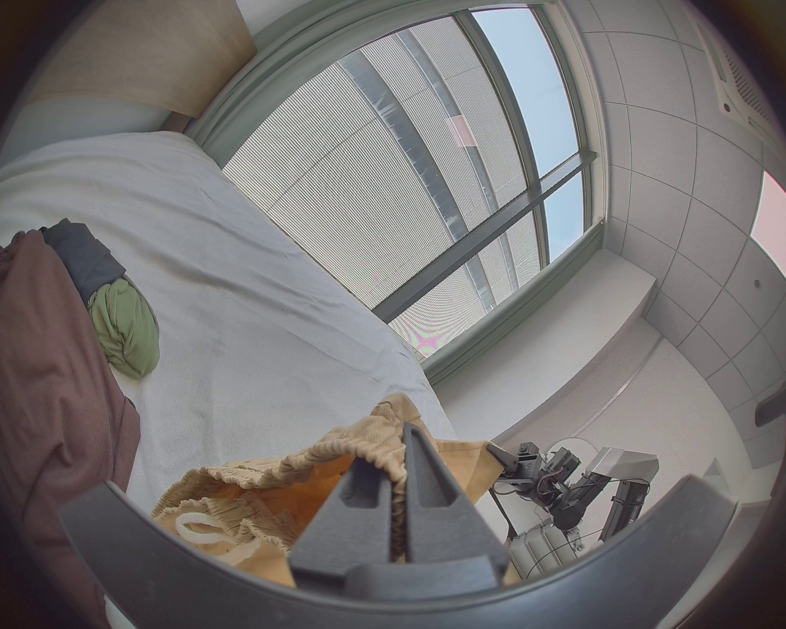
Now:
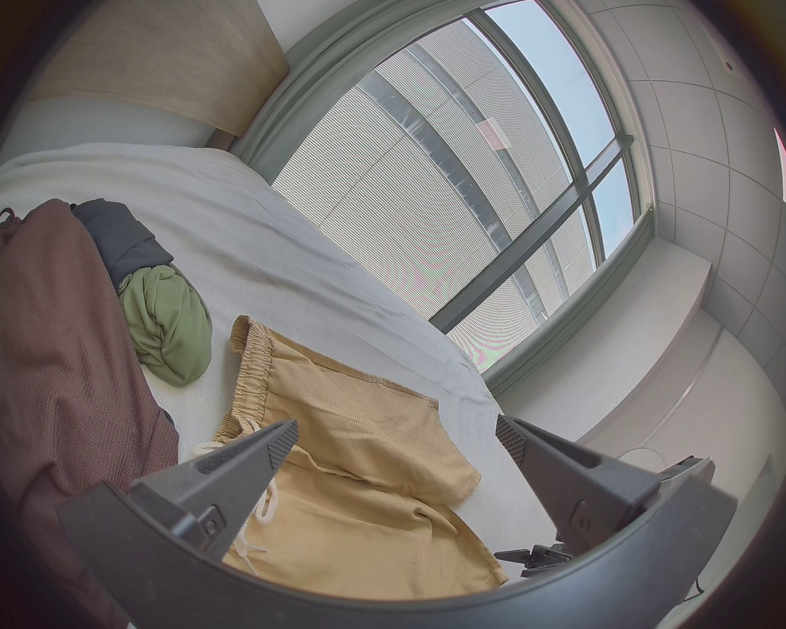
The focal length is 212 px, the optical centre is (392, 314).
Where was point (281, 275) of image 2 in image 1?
[219, 274]
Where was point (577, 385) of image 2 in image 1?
[512, 376]
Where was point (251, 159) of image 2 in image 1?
[206, 142]
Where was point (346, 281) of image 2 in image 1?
[286, 274]
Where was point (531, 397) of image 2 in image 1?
[469, 385]
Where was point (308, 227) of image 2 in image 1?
[254, 217]
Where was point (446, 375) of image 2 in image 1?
[378, 364]
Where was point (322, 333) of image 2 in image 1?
[254, 328]
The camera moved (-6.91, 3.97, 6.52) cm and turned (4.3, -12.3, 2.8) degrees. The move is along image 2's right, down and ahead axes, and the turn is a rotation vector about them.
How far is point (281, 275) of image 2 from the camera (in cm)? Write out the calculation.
In image 1: (219, 274)
Lens distortion: too large to triangulate
Depth ≈ 40.5 cm
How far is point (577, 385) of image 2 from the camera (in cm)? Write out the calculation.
In image 1: (512, 376)
Lens distortion: too large to triangulate
Depth ≈ 145.2 cm
